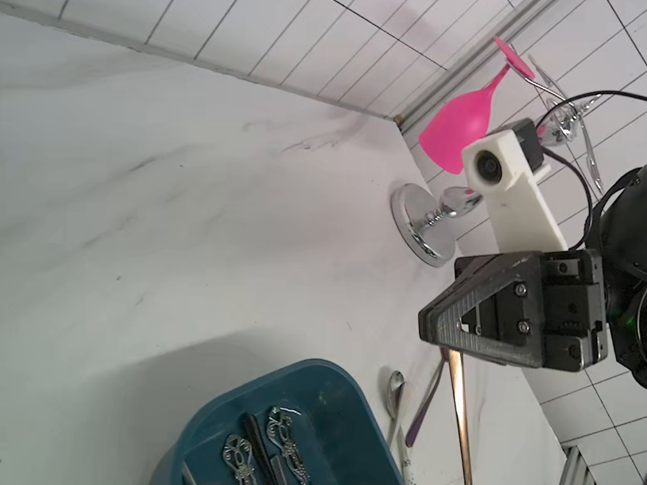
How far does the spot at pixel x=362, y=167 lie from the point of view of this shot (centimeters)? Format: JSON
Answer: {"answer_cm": 68.9}
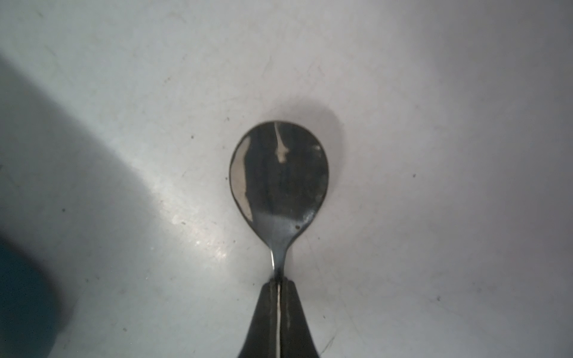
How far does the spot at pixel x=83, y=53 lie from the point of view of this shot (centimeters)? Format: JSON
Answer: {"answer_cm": 7.0}
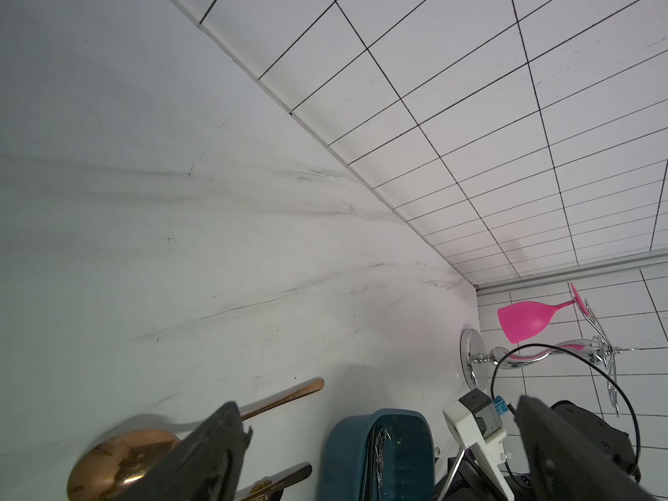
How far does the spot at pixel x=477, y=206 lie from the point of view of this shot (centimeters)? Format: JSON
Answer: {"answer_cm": 54.6}
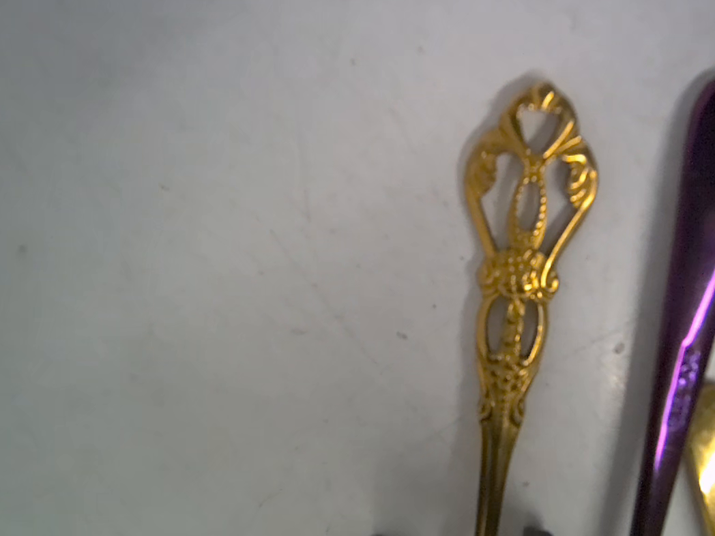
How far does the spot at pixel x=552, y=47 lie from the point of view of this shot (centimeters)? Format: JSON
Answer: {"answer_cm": 6.4}
